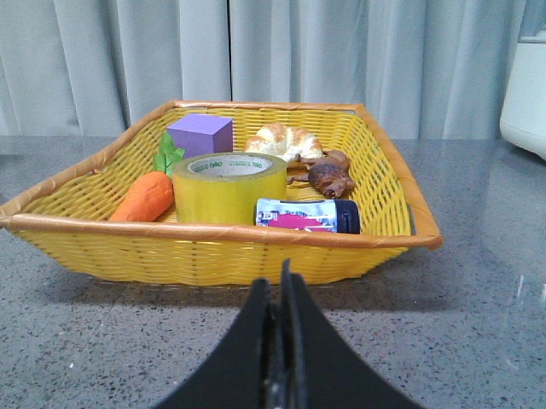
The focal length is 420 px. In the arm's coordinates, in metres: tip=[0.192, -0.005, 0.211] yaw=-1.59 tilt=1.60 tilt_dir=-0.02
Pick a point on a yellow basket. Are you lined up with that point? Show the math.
Yellow basket: pixel (214, 250)
Spot straight below the gripper: below the picture
Error right in the picture: about -0.041 m
Error up in the picture: about 0.140 m
Picture right, in the arm's axes = (cos(yaw), sin(yaw)) = (cos(-1.59), sin(-1.59)) = (-0.019, -1.000)
Picture up, in the arm's axes = (-sin(yaw), cos(yaw)) = (1.000, -0.019)
Move = error right * picture right + error up * picture up = -0.041 * (-0.019, -1.000) + 0.140 * (1.000, -0.019) = (0.141, 0.038) m
New position = tip + move = (0.192, -0.005) + (0.141, 0.038) = (0.333, 0.033) m
Distance to move = sqrt(0.141^2 + 0.038^2) = 0.146 m
Lined up (within 0.02 m)? 0.146 >= 0.02, so no
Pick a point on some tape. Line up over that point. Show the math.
Tape: pixel (229, 187)
Spot straight below the gripper: below the picture
Error right in the picture: about -0.041 m
Error up in the picture: about 0.241 m
Picture right, in the arm's axes = (cos(yaw), sin(yaw)) = (cos(-1.59), sin(-1.59)) = (-0.019, -1.000)
Picture up, in the arm's axes = (-sin(yaw), cos(yaw)) = (1.000, -0.019)
Move = error right * picture right + error up * picture up = -0.041 * (-0.019, -1.000) + 0.241 * (1.000, -0.019) = (0.242, 0.036) m
New position = tip + move = (0.192, -0.005) + (0.242, 0.036) = (0.434, 0.031) m
Distance to move = sqrt(0.242^2 + 0.036^2) = 0.245 m
Lined up before the move (within 0.02 m)? 0.245 >= 0.02, so no
